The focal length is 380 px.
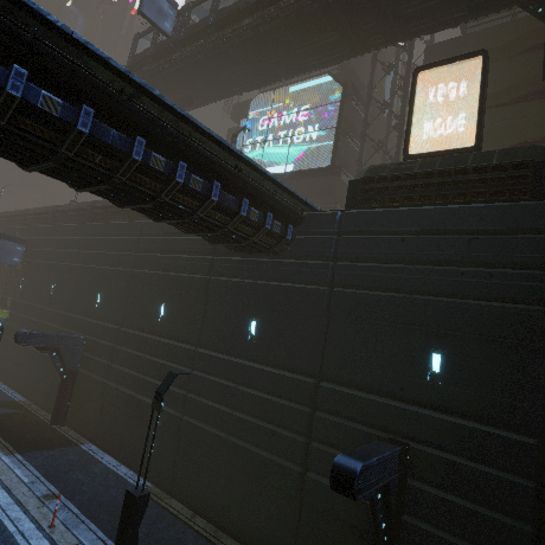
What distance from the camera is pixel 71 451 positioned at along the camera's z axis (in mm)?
17616

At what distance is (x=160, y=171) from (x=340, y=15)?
15.4 m

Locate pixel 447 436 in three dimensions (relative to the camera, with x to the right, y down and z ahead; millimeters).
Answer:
(4569, 4312, 10521)

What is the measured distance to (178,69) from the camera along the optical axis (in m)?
24.8

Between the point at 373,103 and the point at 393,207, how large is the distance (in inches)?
876

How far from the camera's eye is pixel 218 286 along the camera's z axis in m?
16.4

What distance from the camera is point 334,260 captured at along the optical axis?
13.7m

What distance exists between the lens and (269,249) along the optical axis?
1421 centimetres

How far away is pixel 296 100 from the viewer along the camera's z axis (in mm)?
30234

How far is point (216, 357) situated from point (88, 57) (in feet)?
37.6

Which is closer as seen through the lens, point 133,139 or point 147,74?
point 133,139

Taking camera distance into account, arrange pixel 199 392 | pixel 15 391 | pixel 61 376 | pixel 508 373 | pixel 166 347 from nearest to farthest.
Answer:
pixel 508 373 → pixel 199 392 → pixel 166 347 → pixel 61 376 → pixel 15 391

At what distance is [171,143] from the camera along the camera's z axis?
931 cm

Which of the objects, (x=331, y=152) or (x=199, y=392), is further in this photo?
(x=331, y=152)

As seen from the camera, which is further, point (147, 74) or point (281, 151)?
point (281, 151)

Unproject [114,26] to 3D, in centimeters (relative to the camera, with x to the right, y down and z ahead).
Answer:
(-2857, -4425, 6481)

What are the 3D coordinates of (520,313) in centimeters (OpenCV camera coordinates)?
(629, 102, 1018)

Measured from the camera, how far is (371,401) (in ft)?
38.7

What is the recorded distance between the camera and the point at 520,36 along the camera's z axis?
72.3 feet

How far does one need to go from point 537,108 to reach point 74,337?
28.1 metres

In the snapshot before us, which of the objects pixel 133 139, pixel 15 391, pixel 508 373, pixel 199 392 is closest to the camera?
pixel 133 139

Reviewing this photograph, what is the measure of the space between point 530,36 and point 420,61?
2415 inches

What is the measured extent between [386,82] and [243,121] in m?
15.6
